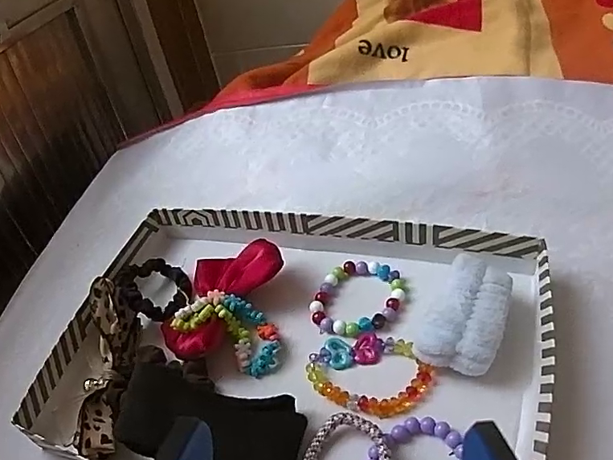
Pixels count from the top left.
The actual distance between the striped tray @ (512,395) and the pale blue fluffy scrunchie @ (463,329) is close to 54mm.
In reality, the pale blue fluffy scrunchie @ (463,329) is 45mm wide.
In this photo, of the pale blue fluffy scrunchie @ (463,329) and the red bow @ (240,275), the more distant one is the red bow.
